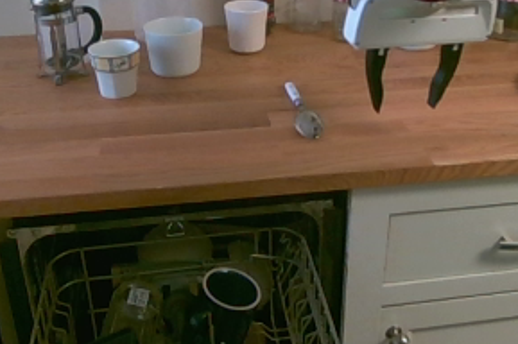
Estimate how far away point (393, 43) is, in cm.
89.8
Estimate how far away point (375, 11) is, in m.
0.868
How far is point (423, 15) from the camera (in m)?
0.894
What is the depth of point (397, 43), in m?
0.899
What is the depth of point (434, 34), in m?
0.910
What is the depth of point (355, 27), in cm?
87.5
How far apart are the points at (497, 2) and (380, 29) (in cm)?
15.8
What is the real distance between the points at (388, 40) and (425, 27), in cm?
5.2
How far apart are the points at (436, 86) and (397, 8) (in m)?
0.152
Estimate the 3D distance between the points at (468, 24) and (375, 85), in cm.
14.1
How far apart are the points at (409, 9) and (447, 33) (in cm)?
6.7
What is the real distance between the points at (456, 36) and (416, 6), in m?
0.076
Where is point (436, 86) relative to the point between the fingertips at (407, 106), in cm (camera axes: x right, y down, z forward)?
3.9, -2.7, -0.1
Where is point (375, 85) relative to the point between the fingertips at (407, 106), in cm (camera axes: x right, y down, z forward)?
-4.9, -2.8, -3.6
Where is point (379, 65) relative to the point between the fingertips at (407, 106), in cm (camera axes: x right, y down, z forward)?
-4.8, -5.2, -6.0
